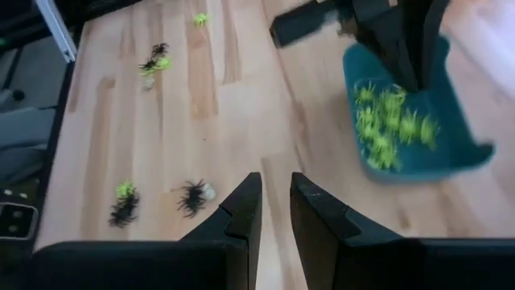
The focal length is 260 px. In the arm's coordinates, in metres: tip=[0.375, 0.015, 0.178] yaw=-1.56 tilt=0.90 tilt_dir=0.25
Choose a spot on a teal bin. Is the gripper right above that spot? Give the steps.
Teal bin: pixel (459, 155)
Spot straight below the gripper: (317, 246)
Gap right in the image ~ 0.140 m
Gap up in the image ~ 0.071 m
Image right, in the arm's axes = (cos(yaw), sin(yaw)) = (cos(-1.56), sin(-1.56)) = (0.011, -1.000)
Image up, in the arm's axes = (-sin(yaw), cos(yaw)) = (1.000, 0.011)
Move = gap right * image right + gap up * image up = 0.140 * (0.011, -1.000) + 0.071 * (1.000, 0.011) = (0.073, -0.139) m
New position = tip + move = (0.375, 0.015) + (0.073, -0.139) = (0.448, -0.124) m
Distance to move = sqrt(0.073**2 + (-0.139)**2) = 0.157 m
Lined up (within 0.02 m)? 0.157 >= 0.02, so no
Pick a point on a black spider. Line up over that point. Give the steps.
Black spider: pixel (191, 201)
Spot straight below the gripper: (317, 246)
Gap right in the image ~ -0.140 m
Gap up in the image ~ 0.054 m
Image right, in the arm's axes = (cos(yaw), sin(yaw)) = (cos(-1.56), sin(-1.56)) = (0.011, -1.000)
Image up, in the arm's axes = (-sin(yaw), cos(yaw)) = (1.000, 0.011)
Move = gap right * image right + gap up * image up = -0.140 * (0.011, -1.000) + 0.054 * (1.000, 0.011) = (0.052, 0.141) m
New position = tip + move = (0.375, 0.015) + (0.052, 0.141) = (0.427, 0.156) m
Distance to move = sqrt(0.052**2 + 0.141**2) = 0.150 m
Lined up before the move (within 0.02 m)? 0.150 >= 0.02, so no
